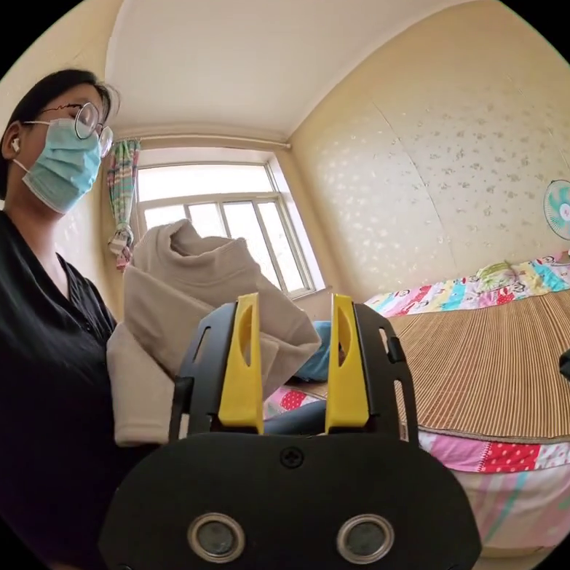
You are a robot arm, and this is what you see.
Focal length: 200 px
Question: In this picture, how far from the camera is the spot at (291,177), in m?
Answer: Approx. 3.076 m

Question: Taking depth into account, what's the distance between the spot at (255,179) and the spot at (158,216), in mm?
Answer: Approx. 1661 mm

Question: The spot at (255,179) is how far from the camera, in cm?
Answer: Approx. 309.7 cm

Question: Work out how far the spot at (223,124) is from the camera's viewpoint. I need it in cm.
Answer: Approx. 247.1 cm

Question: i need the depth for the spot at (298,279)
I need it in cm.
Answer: Approx. 301.3 cm

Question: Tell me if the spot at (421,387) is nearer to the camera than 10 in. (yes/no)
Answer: No

